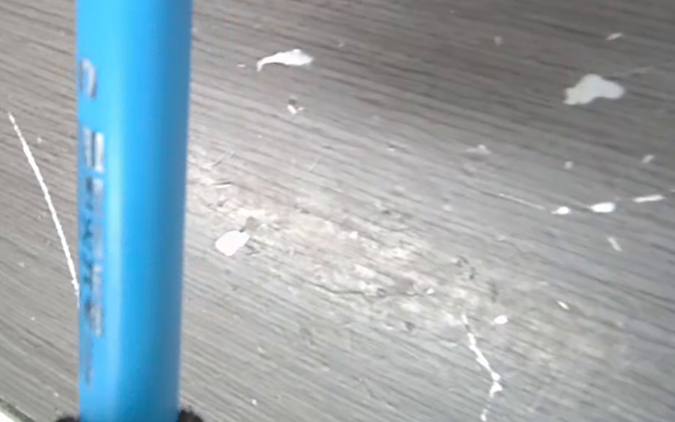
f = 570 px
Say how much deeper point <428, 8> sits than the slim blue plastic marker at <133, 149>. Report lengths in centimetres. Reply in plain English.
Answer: Point <428, 8> is farther by 10.1 cm.
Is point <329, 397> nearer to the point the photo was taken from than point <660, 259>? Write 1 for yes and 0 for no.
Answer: 0
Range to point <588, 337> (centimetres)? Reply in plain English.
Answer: It's roughly 19.0 cm from the lens.
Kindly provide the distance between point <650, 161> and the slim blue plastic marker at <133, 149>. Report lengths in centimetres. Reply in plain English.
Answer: I get 14.3 cm.
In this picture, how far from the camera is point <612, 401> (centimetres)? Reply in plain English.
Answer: About 19.5 cm from the camera.
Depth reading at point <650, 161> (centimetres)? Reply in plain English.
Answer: It's 17.3 cm away.
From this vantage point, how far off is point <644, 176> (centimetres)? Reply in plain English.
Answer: Approximately 17.4 cm.
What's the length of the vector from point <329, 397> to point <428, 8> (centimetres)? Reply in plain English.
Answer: Around 12.1 cm.
